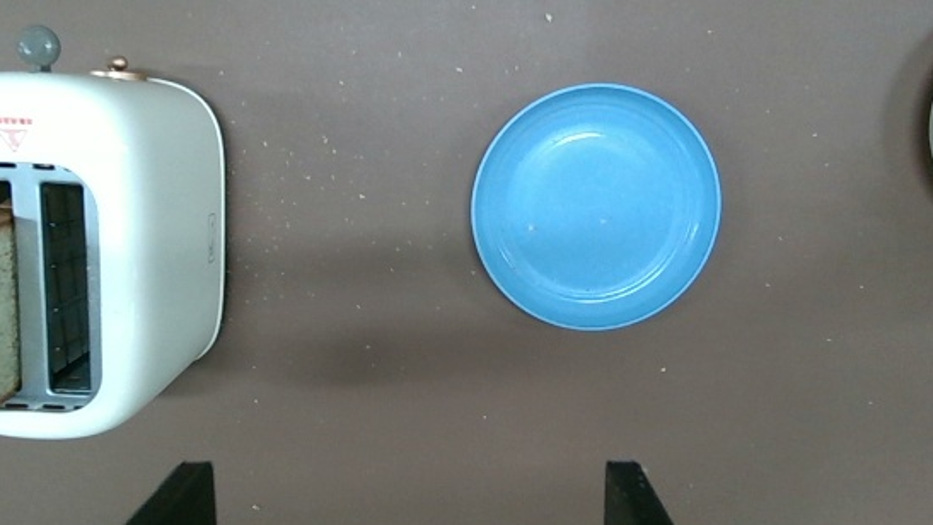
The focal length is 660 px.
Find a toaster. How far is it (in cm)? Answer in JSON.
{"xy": [104, 159], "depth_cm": 37.4}
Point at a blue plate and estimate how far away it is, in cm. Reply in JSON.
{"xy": [597, 191], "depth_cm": 53.8}
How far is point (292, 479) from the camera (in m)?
0.583
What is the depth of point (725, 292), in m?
0.563
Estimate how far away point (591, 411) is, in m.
0.578
